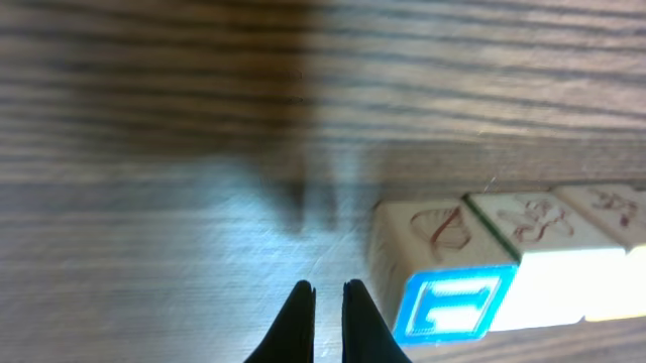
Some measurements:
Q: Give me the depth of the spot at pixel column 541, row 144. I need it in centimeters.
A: around 10.0 cm
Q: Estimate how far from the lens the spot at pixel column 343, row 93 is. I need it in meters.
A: around 0.084 m
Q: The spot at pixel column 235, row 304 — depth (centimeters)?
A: around 12.1 cm
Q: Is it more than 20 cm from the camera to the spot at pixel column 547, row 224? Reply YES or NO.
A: NO
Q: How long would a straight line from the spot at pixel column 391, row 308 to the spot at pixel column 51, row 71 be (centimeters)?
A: around 10.1 cm
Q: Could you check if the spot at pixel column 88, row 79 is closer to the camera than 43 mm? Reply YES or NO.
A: NO
